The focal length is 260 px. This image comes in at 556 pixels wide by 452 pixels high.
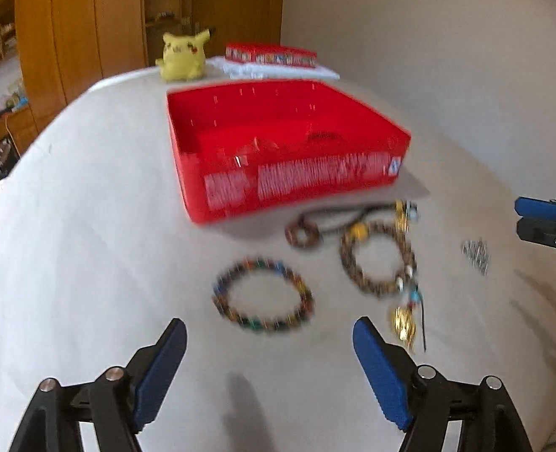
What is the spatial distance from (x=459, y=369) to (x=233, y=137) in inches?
14.43

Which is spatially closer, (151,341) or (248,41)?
(151,341)

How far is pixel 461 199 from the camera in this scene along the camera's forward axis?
29.6cm

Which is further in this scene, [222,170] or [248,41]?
[248,41]

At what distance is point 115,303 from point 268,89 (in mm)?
367

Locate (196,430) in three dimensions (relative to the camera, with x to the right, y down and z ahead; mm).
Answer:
(-45, 112, 105)

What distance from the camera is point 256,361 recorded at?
140 mm

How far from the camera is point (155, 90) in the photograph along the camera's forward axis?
553 mm

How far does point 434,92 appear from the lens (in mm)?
961

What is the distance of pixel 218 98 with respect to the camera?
35.2 cm

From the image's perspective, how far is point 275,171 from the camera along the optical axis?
0.694 feet

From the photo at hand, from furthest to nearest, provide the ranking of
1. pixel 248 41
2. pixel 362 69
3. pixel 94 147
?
pixel 248 41, pixel 362 69, pixel 94 147

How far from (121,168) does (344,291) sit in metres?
0.294

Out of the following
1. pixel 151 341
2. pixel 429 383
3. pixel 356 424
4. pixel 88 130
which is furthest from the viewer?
pixel 88 130

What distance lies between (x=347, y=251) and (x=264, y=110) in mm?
293

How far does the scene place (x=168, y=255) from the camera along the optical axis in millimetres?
191

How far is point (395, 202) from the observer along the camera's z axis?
251 mm

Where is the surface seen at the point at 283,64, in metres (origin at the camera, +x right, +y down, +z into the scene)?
(0.021, -0.507, 0.698)

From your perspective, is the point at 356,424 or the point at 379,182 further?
the point at 379,182

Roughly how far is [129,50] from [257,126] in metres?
1.916

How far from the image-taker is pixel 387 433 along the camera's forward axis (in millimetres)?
108

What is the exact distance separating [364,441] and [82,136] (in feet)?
1.895

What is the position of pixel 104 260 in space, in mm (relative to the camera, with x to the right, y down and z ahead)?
(-147, 26, 182)
